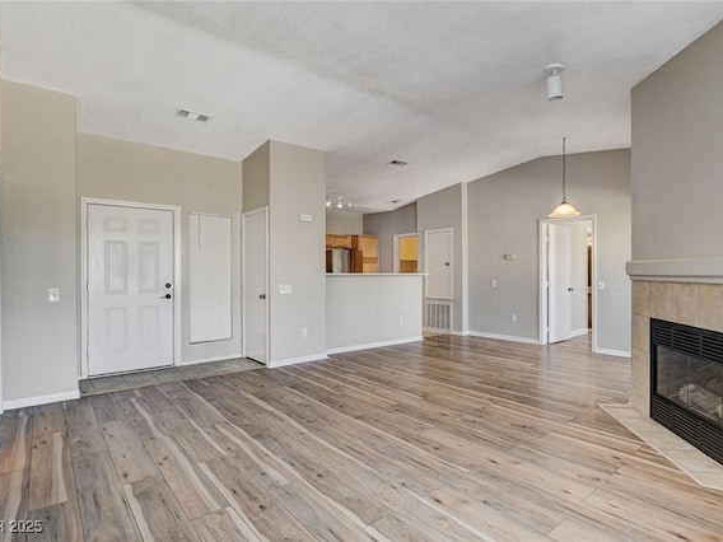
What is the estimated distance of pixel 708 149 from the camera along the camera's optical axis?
8.97 ft

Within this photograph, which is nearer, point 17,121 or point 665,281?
point 665,281

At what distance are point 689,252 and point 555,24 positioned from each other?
1919 mm

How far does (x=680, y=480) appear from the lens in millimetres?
2343

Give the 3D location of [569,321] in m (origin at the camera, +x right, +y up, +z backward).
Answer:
(3.69, -0.89, -7.18)

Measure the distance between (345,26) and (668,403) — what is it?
375cm

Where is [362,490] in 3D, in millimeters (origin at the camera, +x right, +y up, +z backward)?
(6, -1221, -2306)

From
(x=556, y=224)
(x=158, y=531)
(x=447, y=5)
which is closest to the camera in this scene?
(x=158, y=531)

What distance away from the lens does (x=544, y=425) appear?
3.19 meters

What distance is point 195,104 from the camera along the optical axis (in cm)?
427

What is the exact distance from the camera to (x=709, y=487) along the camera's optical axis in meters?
2.25

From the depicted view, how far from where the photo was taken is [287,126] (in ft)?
16.0

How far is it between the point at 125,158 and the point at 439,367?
4.55m

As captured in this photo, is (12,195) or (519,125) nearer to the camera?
(12,195)

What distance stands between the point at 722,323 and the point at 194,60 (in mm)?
4348

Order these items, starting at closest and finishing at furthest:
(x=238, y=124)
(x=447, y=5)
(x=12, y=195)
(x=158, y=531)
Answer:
(x=158, y=531) → (x=447, y=5) → (x=12, y=195) → (x=238, y=124)

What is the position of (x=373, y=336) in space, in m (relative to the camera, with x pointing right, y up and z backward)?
(0.20, -1.05, -6.63)

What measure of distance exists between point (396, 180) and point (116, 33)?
15.7ft

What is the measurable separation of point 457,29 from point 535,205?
14.3ft

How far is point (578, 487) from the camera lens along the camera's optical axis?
227 centimetres

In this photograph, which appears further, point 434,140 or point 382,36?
point 434,140

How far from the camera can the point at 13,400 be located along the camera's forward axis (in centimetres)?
378

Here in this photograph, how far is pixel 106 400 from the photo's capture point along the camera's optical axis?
401 cm
